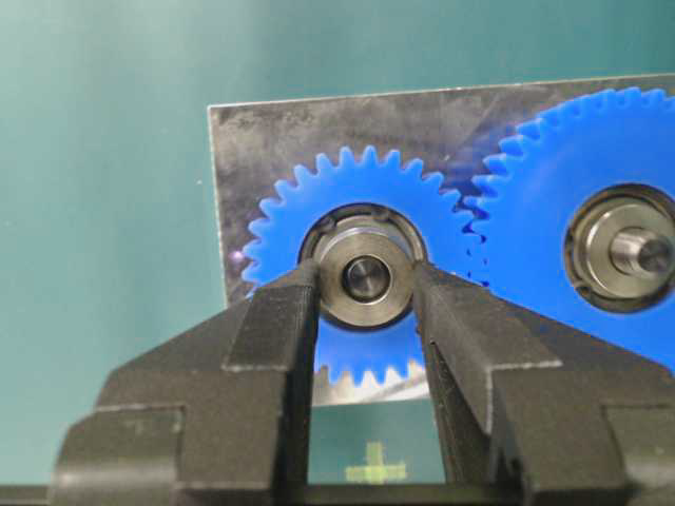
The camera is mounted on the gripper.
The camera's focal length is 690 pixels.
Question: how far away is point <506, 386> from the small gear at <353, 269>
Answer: 8.5 cm

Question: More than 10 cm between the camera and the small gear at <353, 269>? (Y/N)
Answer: Y

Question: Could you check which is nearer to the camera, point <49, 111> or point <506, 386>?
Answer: Point <506, 386>

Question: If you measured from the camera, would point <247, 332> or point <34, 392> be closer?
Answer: Point <247, 332>

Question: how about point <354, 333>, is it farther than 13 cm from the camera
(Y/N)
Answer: Y

